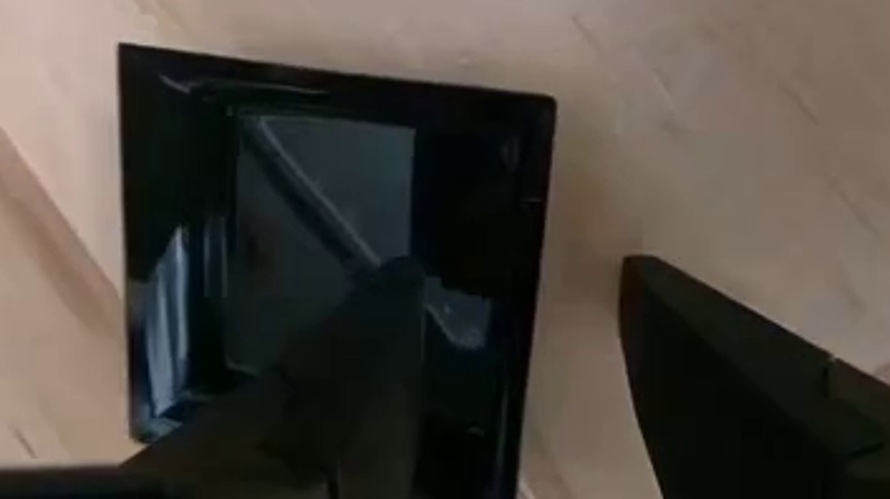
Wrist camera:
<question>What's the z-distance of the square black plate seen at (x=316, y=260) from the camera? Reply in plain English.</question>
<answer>Roughly 113 millimetres from the viewpoint.</answer>
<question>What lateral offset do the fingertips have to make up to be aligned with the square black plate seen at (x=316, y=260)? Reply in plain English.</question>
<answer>Approximately 30 millimetres to the left.</answer>
